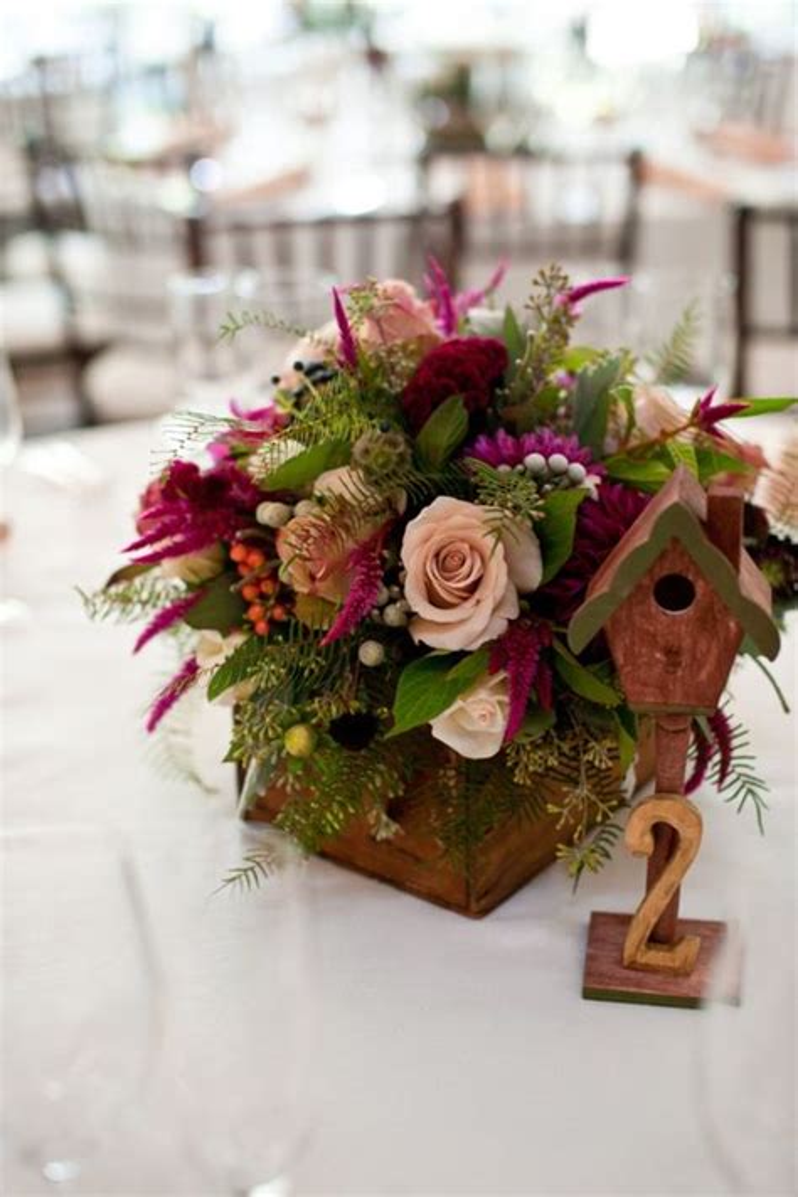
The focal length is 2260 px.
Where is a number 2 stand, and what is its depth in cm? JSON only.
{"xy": [670, 680], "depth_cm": 105.0}
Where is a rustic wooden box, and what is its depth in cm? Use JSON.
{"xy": [433, 862], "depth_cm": 118.0}
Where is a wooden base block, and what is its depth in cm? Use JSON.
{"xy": [647, 982], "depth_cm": 111.3}
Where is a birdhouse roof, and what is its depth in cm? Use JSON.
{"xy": [706, 556], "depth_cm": 100.9}
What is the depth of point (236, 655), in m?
1.16
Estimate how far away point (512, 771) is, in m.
1.16
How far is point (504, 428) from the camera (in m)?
1.19
